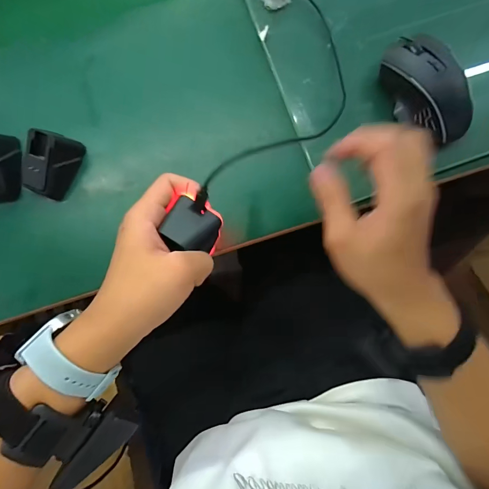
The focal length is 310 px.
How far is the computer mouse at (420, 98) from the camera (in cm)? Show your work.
Endpoints: (438, 39), (438, 147)
Physical size: about 11.3 cm
Apparent size = 147 - 39 = 108 px
Distance = focal length * physical size / apparent size = 310 * 11.3 / 108 = 32.4 cm
